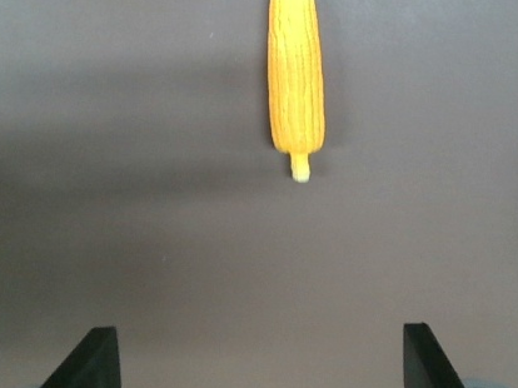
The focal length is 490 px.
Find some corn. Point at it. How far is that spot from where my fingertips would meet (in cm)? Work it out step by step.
Where the fingertips would meet: at (262, 331), depth ≈ 16.4 cm
Corn: at (295, 55), depth ≈ 41.6 cm
Forward = object depth - fingertip depth = 41.6 - 16.4 = 25.2 cm
Right of the fingertips ≈ 1.2 cm
Down from the fingertips ≈ -14.5 cm
Distance = sqrt(forward^2 + right^2 + down^2) = sqrt(25.2^2 + 1.2^2 + (-14.5)^2) = 29.1 cm
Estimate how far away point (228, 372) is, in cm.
55.5
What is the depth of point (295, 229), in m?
0.506
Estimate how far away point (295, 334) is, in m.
0.540
